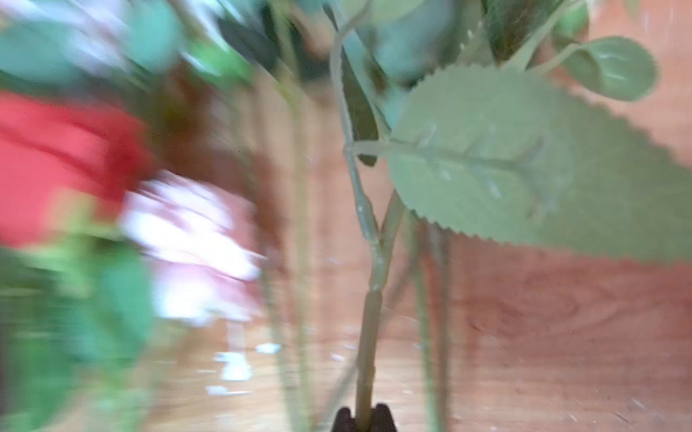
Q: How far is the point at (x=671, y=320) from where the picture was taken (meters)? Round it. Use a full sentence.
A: The point at (x=671, y=320) lies at roughly 0.14 metres from the camera.
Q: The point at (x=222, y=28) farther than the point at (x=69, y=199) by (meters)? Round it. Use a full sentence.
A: The camera's distance to the point at (x=222, y=28) is greater than its distance to the point at (x=69, y=199) by 0.06 metres.
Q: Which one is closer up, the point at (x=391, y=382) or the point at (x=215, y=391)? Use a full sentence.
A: Of the two, the point at (x=391, y=382) and the point at (x=215, y=391), the one nearest the camera is the point at (x=391, y=382).
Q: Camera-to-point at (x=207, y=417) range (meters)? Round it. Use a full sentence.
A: The point at (x=207, y=417) lies at roughly 0.19 metres from the camera.
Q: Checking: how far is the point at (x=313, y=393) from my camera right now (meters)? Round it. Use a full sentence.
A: The distance between the camera and the point at (x=313, y=393) comes out to 0.18 metres.
